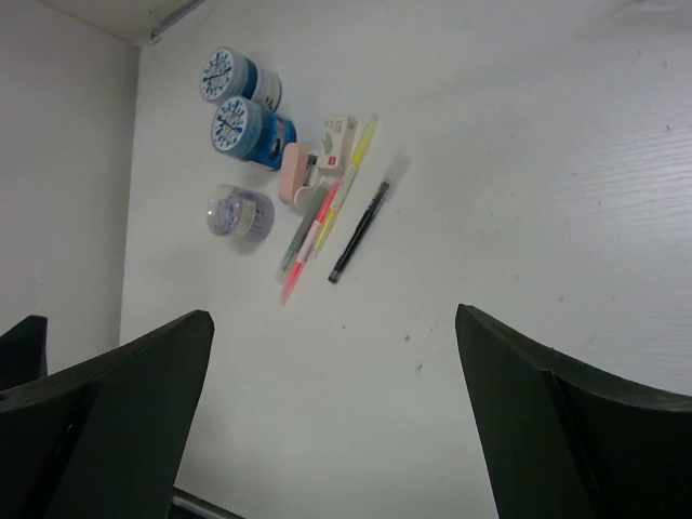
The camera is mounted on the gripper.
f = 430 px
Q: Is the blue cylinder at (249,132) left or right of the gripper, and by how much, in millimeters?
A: 94 millimeters to the left
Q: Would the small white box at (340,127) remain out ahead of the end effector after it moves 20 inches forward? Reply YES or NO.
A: NO
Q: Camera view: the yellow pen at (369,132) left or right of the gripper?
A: right
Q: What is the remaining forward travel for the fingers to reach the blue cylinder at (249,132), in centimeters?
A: 30.1 centimeters
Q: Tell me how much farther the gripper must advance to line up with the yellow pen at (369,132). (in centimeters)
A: 28.7 centimeters
